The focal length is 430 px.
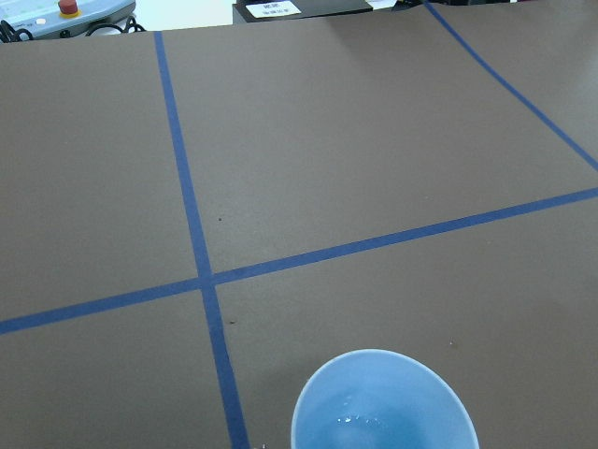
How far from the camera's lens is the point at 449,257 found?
1.141 feet

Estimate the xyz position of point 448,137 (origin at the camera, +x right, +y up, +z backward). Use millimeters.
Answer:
(157, 91, -455)

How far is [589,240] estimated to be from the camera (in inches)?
14.59

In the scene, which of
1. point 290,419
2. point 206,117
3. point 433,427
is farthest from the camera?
point 206,117

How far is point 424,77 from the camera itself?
21.03 inches

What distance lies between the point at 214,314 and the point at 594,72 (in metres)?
0.59

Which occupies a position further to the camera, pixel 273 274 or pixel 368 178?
pixel 368 178

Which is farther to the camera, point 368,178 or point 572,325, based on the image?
point 368,178

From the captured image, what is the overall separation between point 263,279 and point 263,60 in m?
0.32

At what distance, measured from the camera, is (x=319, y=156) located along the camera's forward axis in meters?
0.42

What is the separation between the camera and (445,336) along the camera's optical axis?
0.30m

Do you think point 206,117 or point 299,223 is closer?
point 299,223

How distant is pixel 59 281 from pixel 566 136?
51.2 cm

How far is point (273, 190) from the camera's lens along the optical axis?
1.265 feet

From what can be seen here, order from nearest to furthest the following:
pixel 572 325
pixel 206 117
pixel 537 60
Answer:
pixel 572 325
pixel 206 117
pixel 537 60

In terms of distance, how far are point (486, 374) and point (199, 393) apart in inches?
7.33

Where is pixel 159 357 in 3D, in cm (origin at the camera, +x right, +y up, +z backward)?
(-9.0, -8.7, -27.7)

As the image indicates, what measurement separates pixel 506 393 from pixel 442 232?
135 mm

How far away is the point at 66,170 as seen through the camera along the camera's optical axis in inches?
15.15

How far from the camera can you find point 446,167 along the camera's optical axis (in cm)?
42.2

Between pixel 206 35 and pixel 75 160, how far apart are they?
0.878 ft

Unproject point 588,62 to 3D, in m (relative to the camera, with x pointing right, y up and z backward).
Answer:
(0.397, 0.221, -0.589)

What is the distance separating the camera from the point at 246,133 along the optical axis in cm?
43.7
